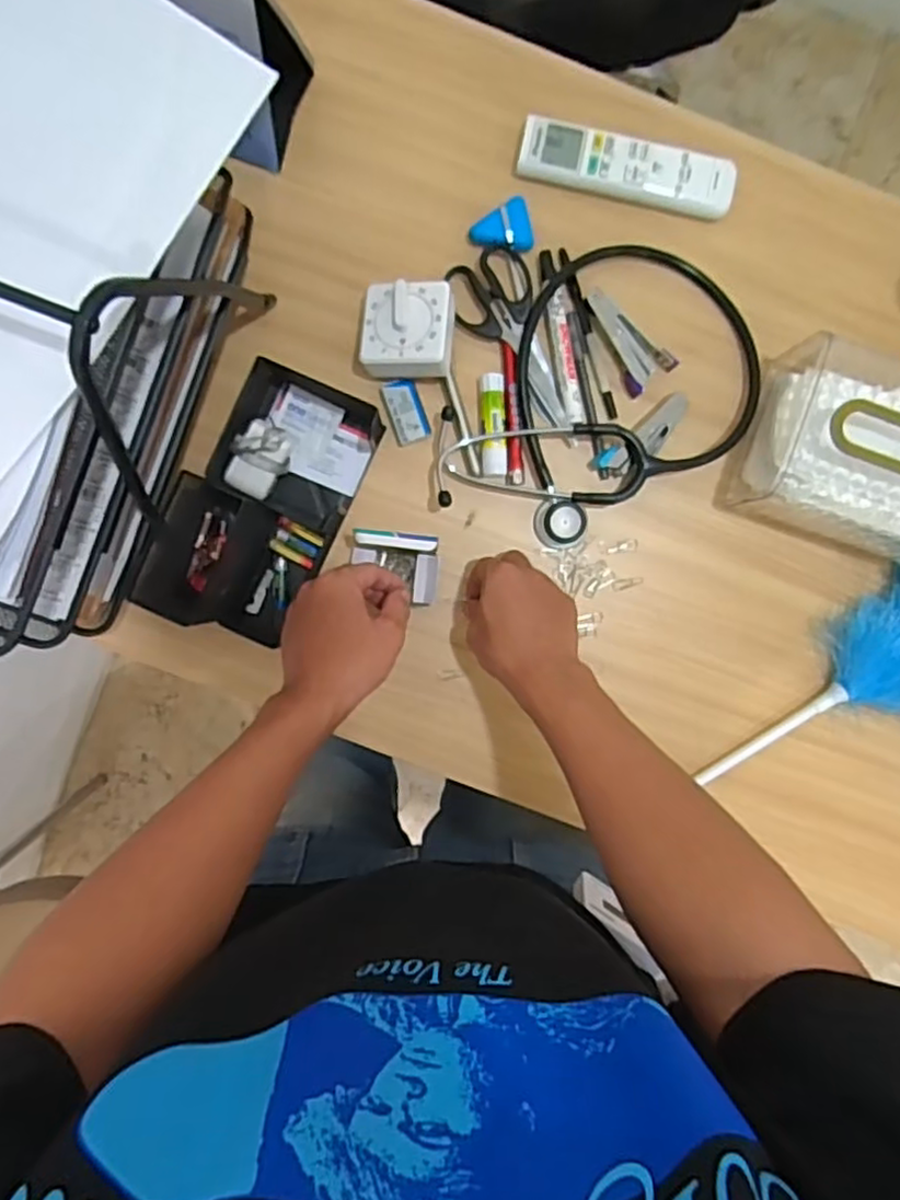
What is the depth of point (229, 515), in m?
0.58
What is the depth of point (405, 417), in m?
0.61
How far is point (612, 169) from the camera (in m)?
0.60
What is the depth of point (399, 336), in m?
0.57
